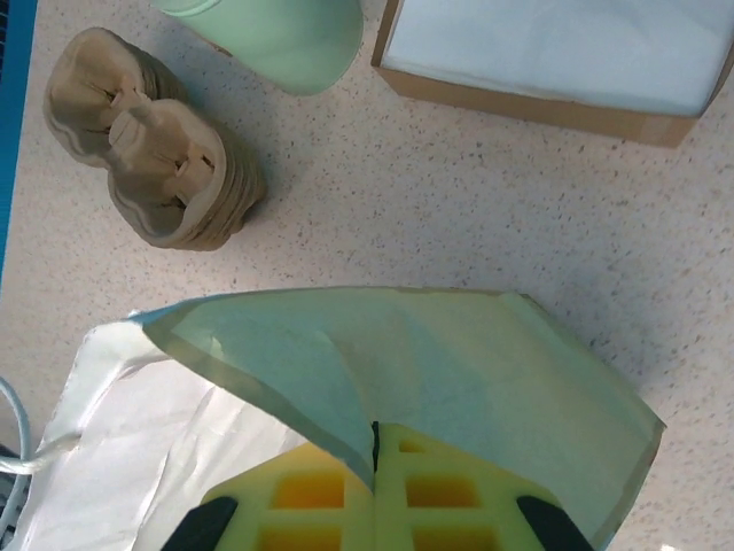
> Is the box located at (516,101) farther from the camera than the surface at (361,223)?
Nope
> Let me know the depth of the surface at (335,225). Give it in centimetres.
Estimated at 39.2 cm.
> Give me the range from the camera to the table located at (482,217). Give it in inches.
I'd estimate 13.4 in.
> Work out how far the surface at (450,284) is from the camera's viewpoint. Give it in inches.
Roughly 13.8 in.
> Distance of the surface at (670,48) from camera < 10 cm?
Nope
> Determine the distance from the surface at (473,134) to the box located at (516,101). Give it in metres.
About 0.051 m.
